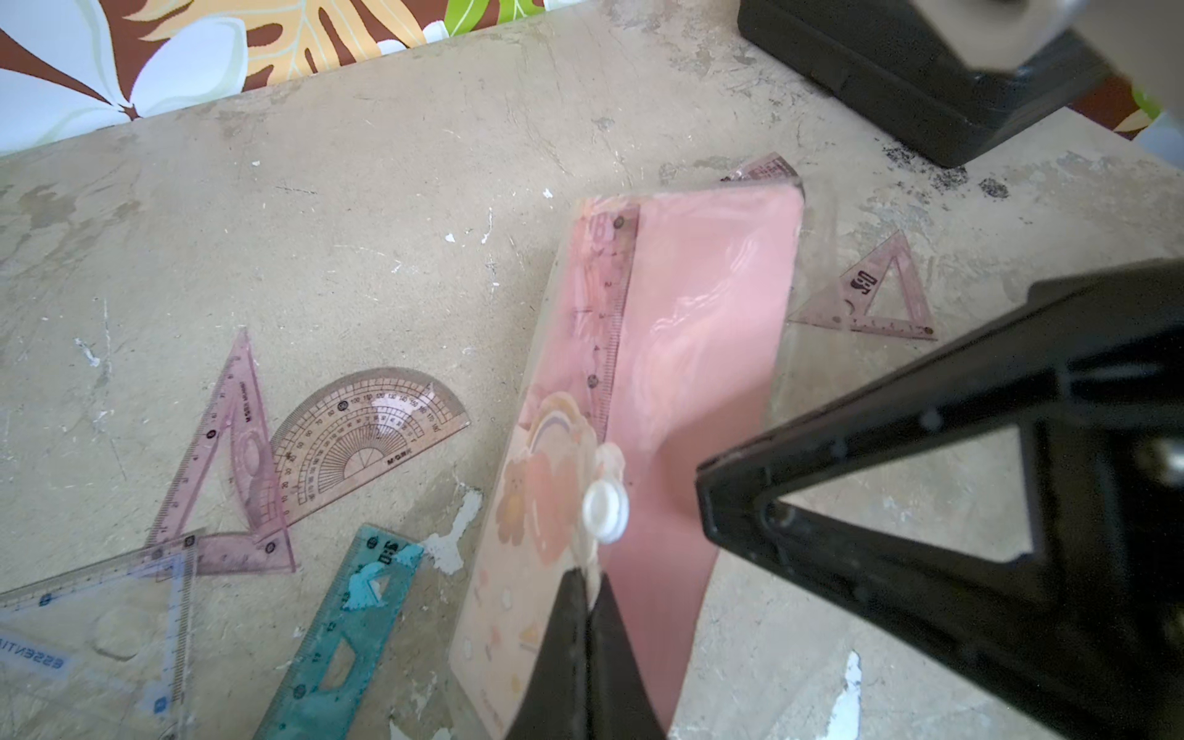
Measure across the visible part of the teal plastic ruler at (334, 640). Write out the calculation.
Real size ≈ 3.0 cm
Opposite edges: (310, 628), (378, 662)
Size in the image = √((378 - 310)² + (662 - 628)²) = 76 px
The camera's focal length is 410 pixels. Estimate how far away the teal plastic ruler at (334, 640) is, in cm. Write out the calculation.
Depth = focal length × real size / size in the image = 410 × 3.0 / 76 = 16.2 cm
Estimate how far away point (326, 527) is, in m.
0.179
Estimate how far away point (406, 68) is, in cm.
35.9
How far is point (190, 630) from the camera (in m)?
0.161
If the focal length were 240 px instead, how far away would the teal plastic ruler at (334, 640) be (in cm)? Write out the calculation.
Depth = focal length × real size / size in the image = 240 × 3.0 / 76 = 9.5 cm
